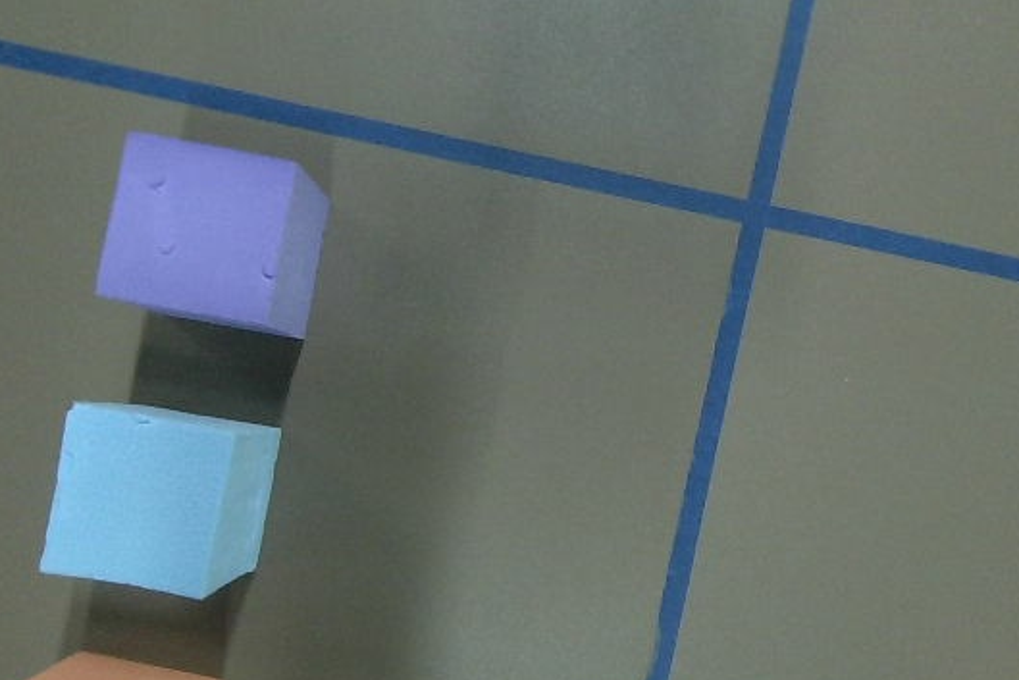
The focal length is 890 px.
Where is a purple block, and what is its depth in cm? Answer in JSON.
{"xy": [216, 228], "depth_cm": 31.6}
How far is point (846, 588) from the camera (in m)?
0.39
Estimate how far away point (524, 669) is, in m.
0.38
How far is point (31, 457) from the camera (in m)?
0.37
